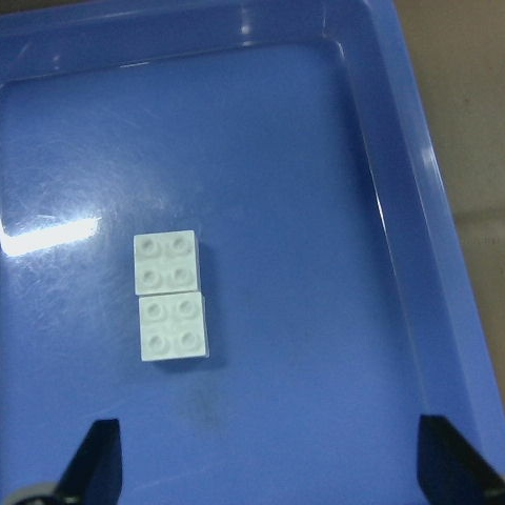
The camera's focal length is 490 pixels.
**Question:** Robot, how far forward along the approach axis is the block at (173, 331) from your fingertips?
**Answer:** The axial distance from the jaws to the block at (173, 331) is 8.1 centimeters.

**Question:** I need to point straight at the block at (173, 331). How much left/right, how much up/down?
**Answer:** Lining up the fingers on the block at (173, 331) means moving them 4.1 centimeters to the left and 1.2 centimeters up.

